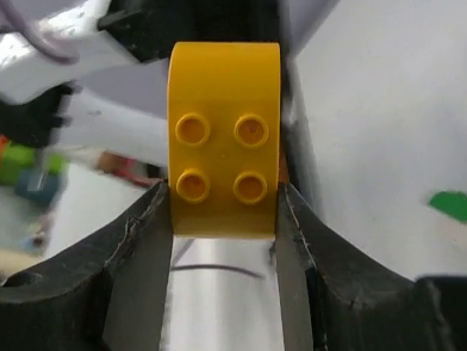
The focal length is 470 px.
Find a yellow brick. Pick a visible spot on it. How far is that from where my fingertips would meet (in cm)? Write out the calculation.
Where the fingertips would meet: pixel (225, 189), depth ≈ 14.9 cm
Yellow brick: pixel (223, 122), depth ≈ 13.1 cm
Forward = object depth - fingertip depth = 13.1 - 14.9 = -1.8 cm
Right of the fingertips ≈ 0.0 cm
Down from the fingertips ≈ -2.1 cm
Total distance = sqrt(forward^2 + right^2 + down^2) = sqrt((-1.8)^2 + 0.0^2 + (-2.1)^2) = 2.8 cm
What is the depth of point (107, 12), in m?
0.407
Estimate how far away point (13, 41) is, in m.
0.481
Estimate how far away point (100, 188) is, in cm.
211.6
